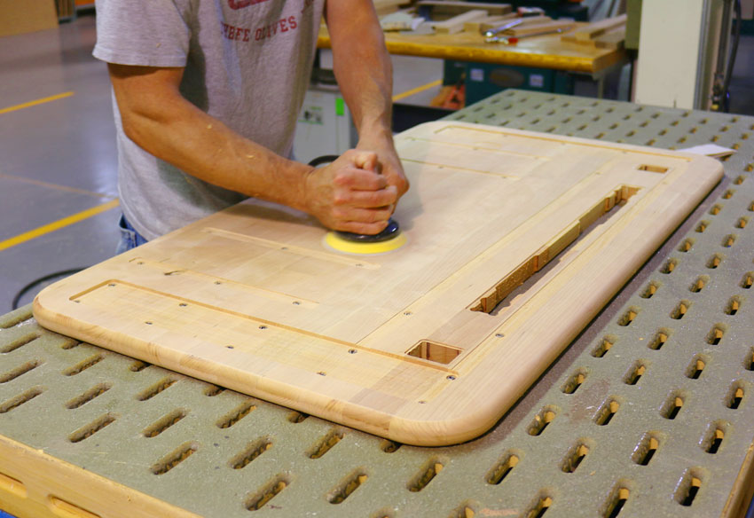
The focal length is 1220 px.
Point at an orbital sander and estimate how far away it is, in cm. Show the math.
Pixel: (362, 240)
Endpoints: (309, 162), (383, 253)
Size in pixels = √((383 − 309)² + (253 − 162)²) = 117 px
Real size ≈ 22.1 cm
Distance from the camera = focal length × real size ÷ size in pixels = 1220 × 22.1 ÷ 117 = 230.4 cm
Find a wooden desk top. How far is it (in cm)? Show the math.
Pixel: (501, 52)
Endpoints: (320, 39), (626, 58)
Size in pixels = √((626 − 320)² + (58 − 39)²) = 307 px
Real size ≈ 113.1 cm
Distance from the camera = focal length × real size ÷ size in pixels = 1220 × 113.1 ÷ 307 = 449.5 cm
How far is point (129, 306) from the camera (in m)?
2.071
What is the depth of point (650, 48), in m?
3.863
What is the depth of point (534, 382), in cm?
191.5
